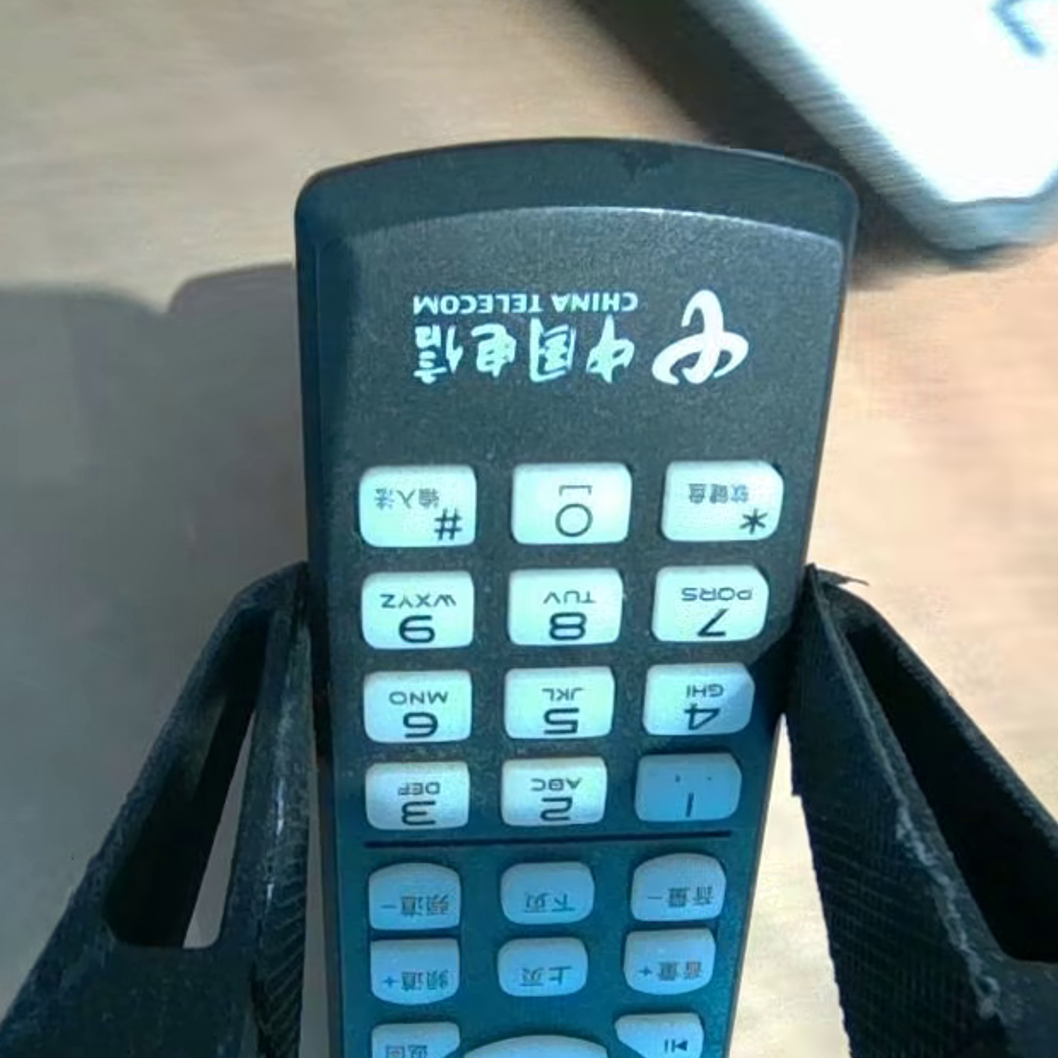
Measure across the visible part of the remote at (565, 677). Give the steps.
Real size ≈ 4.5 cm
Endpoints: (317, 677), (783, 677)
Size in the image = 783 - 317 = 466 px
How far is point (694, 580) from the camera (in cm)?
10.3
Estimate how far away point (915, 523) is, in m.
0.177
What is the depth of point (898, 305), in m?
0.172
